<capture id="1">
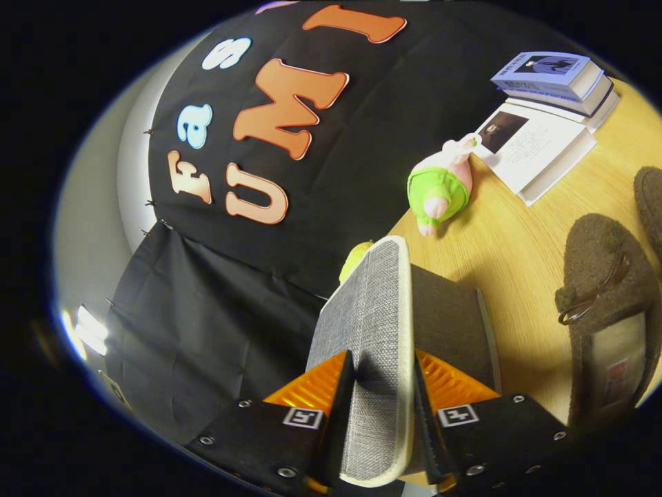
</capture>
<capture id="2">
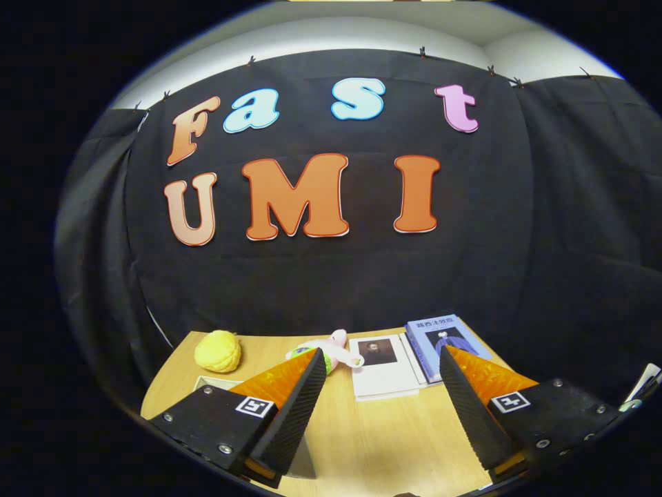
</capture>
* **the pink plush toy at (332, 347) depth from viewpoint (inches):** 21
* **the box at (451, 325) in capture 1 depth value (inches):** 7
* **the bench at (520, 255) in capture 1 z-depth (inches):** 8
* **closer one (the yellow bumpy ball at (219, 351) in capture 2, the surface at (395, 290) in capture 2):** yellow bumpy ball at (219, 351) in capture 2
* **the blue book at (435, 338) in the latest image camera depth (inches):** 20
